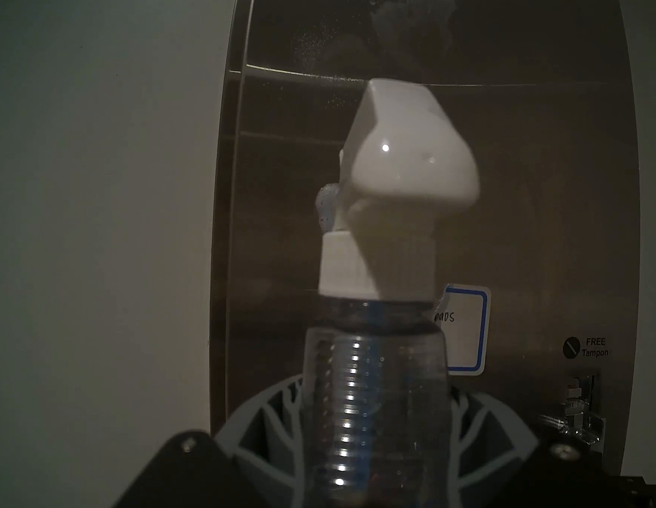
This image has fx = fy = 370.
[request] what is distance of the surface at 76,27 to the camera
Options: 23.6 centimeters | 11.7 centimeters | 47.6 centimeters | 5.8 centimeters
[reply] 23.6 centimeters
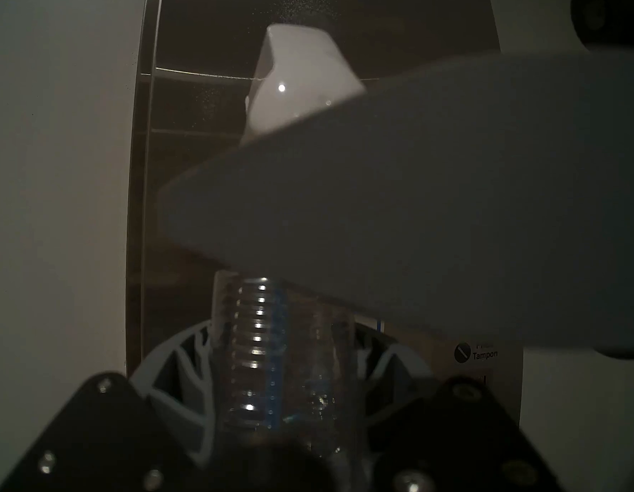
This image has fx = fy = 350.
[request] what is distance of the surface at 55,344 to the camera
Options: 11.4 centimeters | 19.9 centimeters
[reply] 19.9 centimeters
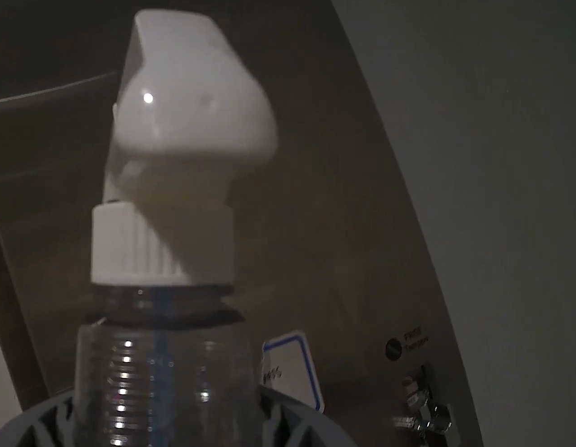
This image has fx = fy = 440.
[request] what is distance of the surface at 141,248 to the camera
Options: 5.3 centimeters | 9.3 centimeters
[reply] 9.3 centimeters
